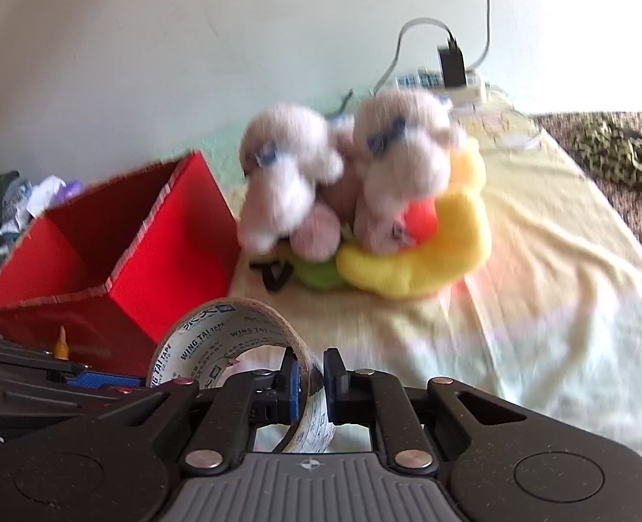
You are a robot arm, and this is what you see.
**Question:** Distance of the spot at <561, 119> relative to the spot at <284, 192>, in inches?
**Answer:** I'd say 29.1in.

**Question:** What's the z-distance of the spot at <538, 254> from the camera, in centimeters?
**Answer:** About 28.0cm from the camera.

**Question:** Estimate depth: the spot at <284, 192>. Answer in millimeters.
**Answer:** 228mm from the camera.

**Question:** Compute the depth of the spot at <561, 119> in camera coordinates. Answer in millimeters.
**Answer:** Its depth is about 623mm.

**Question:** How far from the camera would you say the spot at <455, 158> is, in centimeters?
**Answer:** About 23.6cm from the camera.

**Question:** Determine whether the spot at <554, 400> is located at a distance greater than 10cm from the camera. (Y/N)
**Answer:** Y

